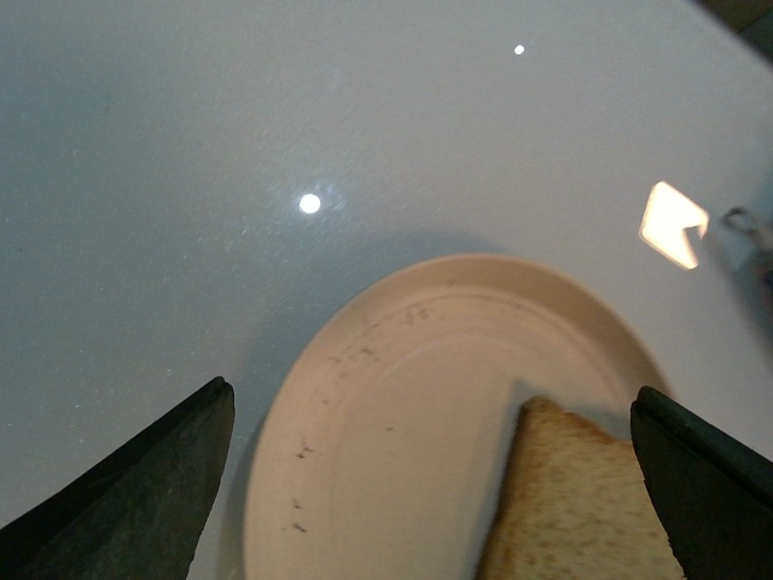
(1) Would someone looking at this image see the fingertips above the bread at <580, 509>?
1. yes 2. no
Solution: 1
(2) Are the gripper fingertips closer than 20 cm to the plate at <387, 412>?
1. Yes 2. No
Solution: 1
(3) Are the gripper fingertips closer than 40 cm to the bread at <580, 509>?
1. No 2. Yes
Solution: 2
